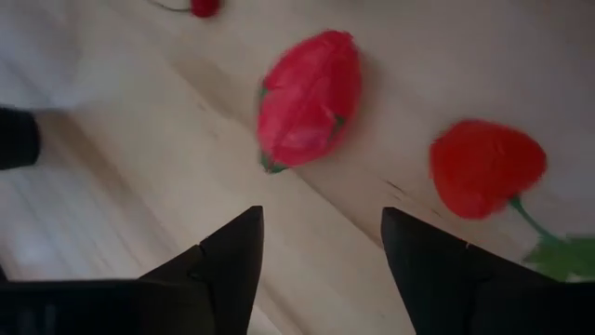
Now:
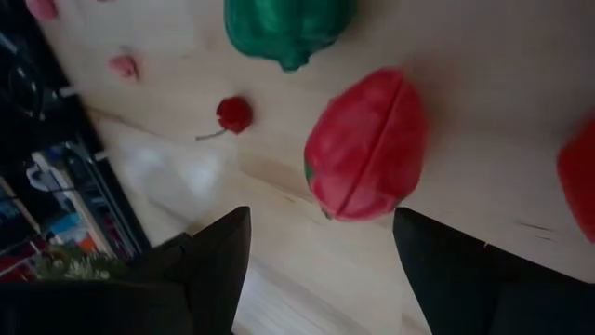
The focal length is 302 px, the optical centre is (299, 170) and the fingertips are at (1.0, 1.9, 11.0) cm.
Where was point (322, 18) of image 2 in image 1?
out of view
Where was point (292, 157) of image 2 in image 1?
[234, 67]
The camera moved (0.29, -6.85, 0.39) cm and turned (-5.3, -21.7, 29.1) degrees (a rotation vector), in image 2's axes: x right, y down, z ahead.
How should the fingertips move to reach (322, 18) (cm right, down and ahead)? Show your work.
In image 1: out of view, so can't triangulate
Estimated depth ≈ 10.4 cm
Right of the camera = (x − centre x) × depth ÷ focal length = (322 − 299) × 10.4 ÷ 302 = 0.8 cm
Down from the camera = (y − centre y) × depth ÷ focal length = (18 − 170) × 10.4 ÷ 302 = -5.2 cm
Offset = (right, down, depth) − fingertips = (0.8, -5.2, 10.4) − (1.0, 1.9, 11.0) = (-0.2, -7.1, -0.6) cm
If I closed now, would that point be between the fingertips? no
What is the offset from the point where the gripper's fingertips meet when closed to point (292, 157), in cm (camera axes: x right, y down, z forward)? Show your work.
In image 1: (234, 67)
Lens distortion: small
Corrected for the turn = (234, 67) rotated by (5.3, 21.7, -29.1) degrees = (296, 57)
Shift in y = 57 − 157 = -100 px
Pixels from centre = 57 − 170 = -113 px
Depth = (focal length × move down − pixels from centre × move ahead) ÷ shift = (302 × (-6.85) − (-113) × 0.39) ÷ (-100) = (-2068.7 − (-44.07)) ÷ (-100) = -2024.63 ÷ (-100) = 20.2 cm
Right of the camera = (x − centre x) × depth ÷ focal length = (292 − 299) × 20.2 ÷ 302 = -0.5 cm
Down from the camera = (y − centre y) × depth ÷ focal length = (157 − 170) × 20.2 ÷ 302 = -0.9 cm
Offset = (right, down, depth) − fingertips = (-0.5, -0.9, 20.2) − (1.0, 1.9, 11.0) = (-1.5, -2.8, 9.2) cm
If I closed now, would that point be between the fingertips? no
